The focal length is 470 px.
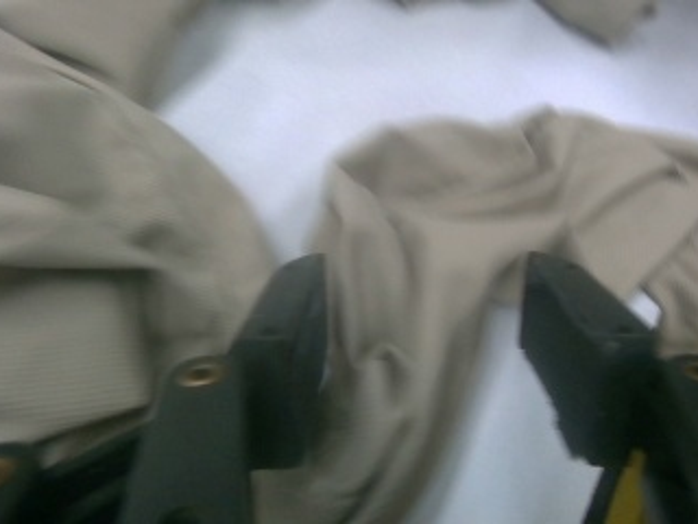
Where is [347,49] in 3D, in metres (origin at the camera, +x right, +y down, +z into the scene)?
(0.000, -0.093, 0.207)

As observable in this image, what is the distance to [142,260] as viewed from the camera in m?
0.117

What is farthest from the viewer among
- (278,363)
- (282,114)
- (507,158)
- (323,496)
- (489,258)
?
(282,114)

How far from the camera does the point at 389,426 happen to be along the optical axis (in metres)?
0.097

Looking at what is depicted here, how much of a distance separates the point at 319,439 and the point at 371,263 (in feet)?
0.137

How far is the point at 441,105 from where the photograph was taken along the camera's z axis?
0.619 ft

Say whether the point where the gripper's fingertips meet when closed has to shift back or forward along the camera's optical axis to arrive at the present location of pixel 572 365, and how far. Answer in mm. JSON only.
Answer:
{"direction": "back", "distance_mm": 37}

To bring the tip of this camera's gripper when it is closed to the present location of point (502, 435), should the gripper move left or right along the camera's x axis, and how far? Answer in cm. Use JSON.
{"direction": "right", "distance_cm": 2.4}

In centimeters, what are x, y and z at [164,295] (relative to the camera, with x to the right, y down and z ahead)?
(-4.4, 0.8, 11.7)

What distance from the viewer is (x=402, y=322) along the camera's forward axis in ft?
0.364

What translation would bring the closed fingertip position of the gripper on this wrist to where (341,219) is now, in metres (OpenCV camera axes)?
(-0.019, -0.017, 0.009)

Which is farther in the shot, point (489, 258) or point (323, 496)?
point (489, 258)

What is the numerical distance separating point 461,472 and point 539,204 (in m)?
0.079

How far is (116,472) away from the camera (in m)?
0.065

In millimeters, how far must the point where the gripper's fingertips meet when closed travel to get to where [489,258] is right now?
19

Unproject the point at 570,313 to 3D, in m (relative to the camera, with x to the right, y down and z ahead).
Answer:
(0.037, 0.009, 0.077)

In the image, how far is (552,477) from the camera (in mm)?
119

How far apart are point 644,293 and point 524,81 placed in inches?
4.36

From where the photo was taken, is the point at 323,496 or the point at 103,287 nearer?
the point at 323,496

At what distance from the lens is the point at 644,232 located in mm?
140

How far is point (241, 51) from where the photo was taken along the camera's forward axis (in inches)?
7.95

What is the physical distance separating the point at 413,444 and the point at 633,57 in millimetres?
216

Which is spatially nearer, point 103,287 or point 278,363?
point 278,363

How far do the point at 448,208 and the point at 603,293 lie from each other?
0.061 meters

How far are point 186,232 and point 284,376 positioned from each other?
0.064 meters

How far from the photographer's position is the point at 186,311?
0.373ft

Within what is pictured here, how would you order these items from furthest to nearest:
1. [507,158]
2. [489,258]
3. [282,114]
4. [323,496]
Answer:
[282,114] > [507,158] > [489,258] > [323,496]
